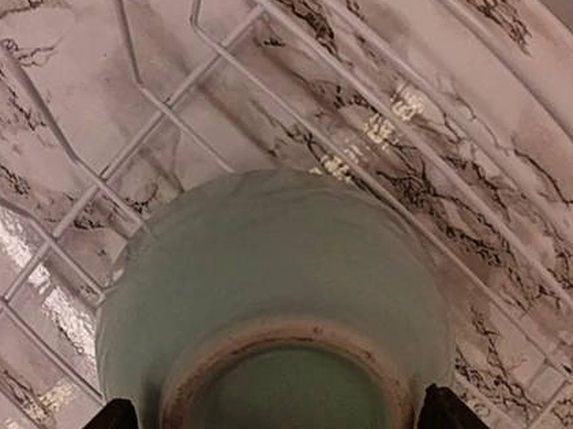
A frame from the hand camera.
What's the length of the vector from the spot at column 538, row 313 to the spot at column 291, row 53?
A) 6.0 inches
B) 10.5 inches
A
Along the viewing direction, how far away is the spot at column 66, row 337?
A) 14.3 inches
B) 6.8 inches
B
farther from camera: the spot at column 306, row 264 than the spot at column 291, row 53?
A) No
B) Yes
A
Find the real distance, not the image one, between the spot at column 310, row 70 and the spot at column 341, row 106.
0.7 inches
Is the spot at column 341, row 106 at less than 3 inches from the camera?
A) Yes
B) No
B
Please compute the straight-line distance between the spot at column 306, row 264 and the spot at column 66, row 337.
A) 3.2 inches
B) 4.8 inches
B
